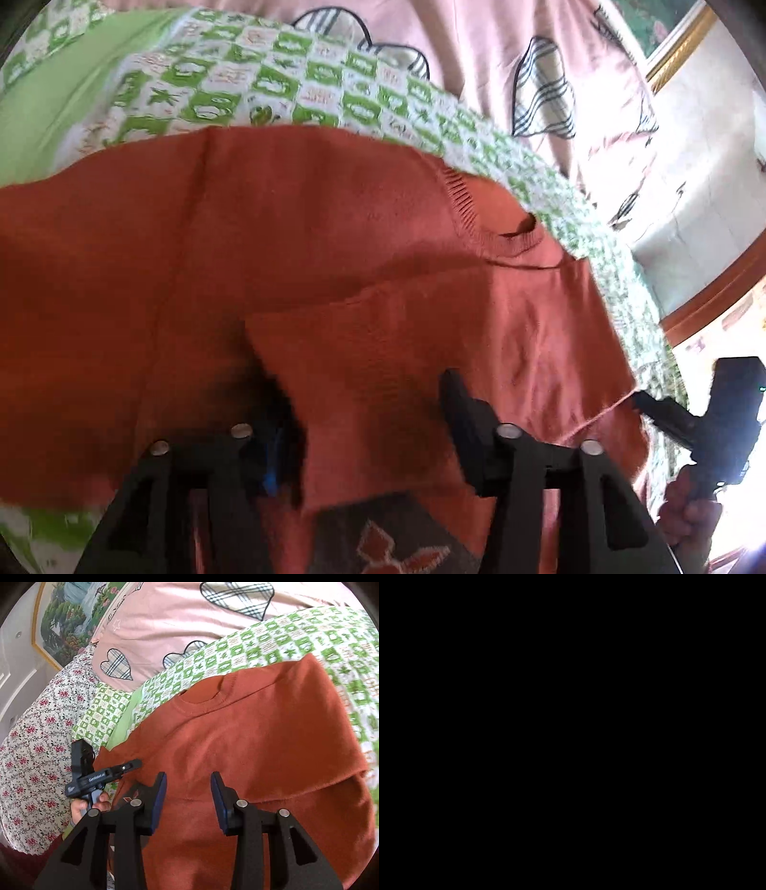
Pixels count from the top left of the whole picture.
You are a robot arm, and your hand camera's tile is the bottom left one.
> How far into the scene is the green-checked blanket at [272, 643], counting from the camera?
22.9 cm
> Need depth of the surface at [311, 727] from the camera.
12.2 cm
> From the camera's point of view, which is nearer: the surface at [124, 676] or the surface at [201, 854]?
The surface at [201, 854]
> Which is closer: the surface at [282, 782], the surface at [189, 789]?
The surface at [282, 782]
> Which is closer to the camera if you compare the surface at [178, 657] and the surface at [206, 658]?
The surface at [206, 658]
> Kindly provide the distance between the surface at [201, 854] and the surface at [311, 727].
19.7 cm
> How far is the green-checked blanket at [272, 643] from the surface at [124, 676]?
64.2 cm
> The surface at [189, 789] is how far from the surface at [282, 782]?
13.2 cm
